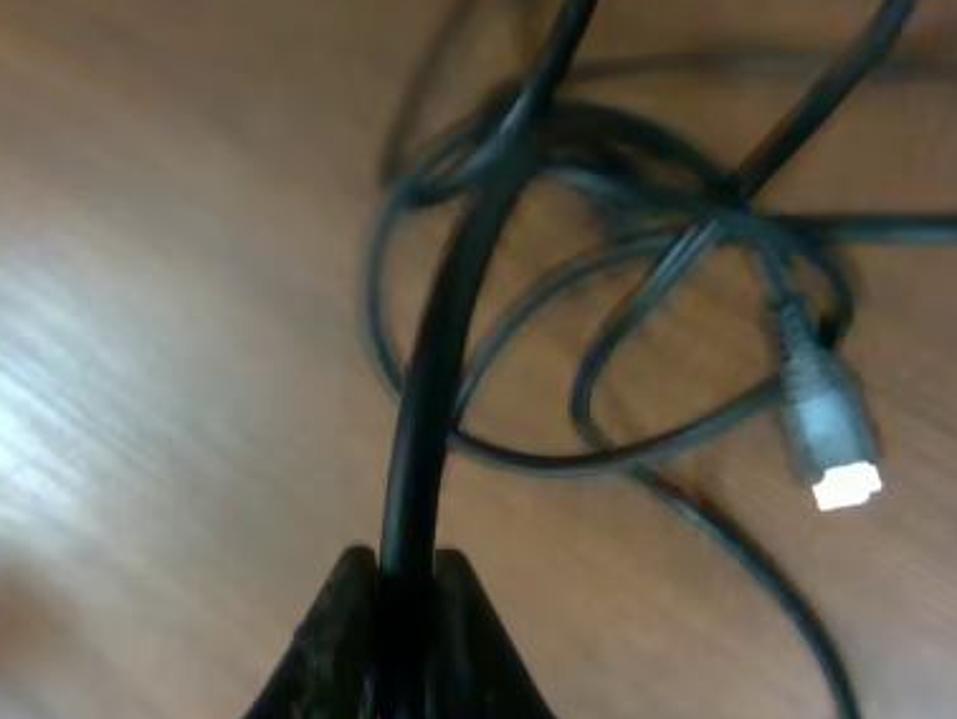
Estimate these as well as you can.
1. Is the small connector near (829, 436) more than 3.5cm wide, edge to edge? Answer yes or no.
no
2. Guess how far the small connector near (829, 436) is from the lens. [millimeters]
229mm
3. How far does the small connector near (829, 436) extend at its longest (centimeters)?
6.0cm
